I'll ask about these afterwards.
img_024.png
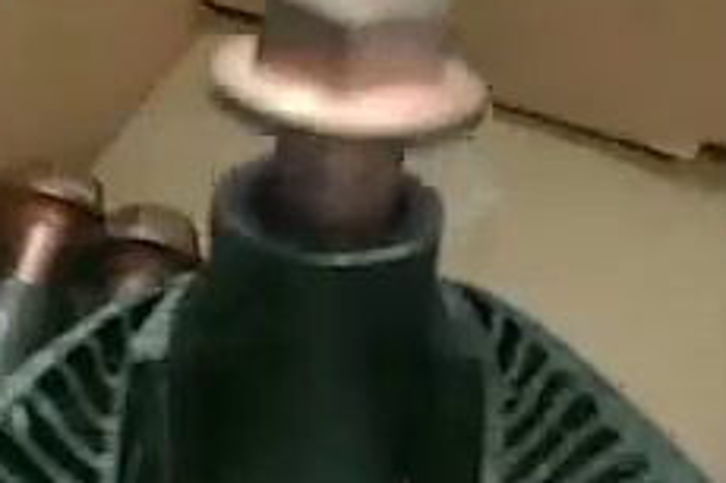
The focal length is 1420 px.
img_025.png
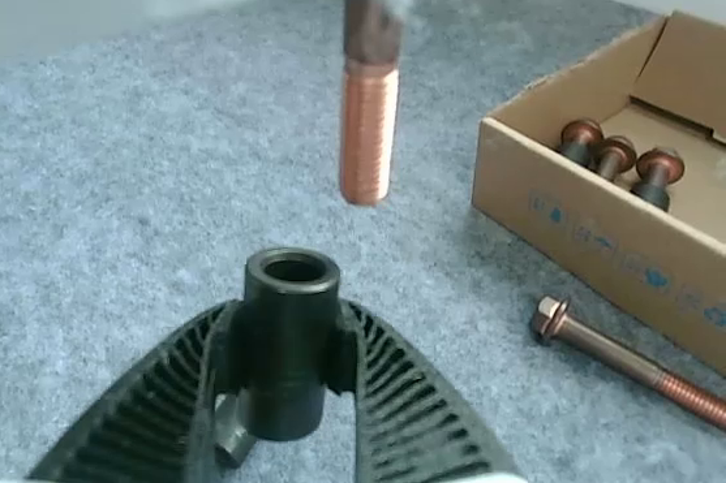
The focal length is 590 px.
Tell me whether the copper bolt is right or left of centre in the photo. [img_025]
Right

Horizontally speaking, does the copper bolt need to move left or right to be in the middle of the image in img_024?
Right

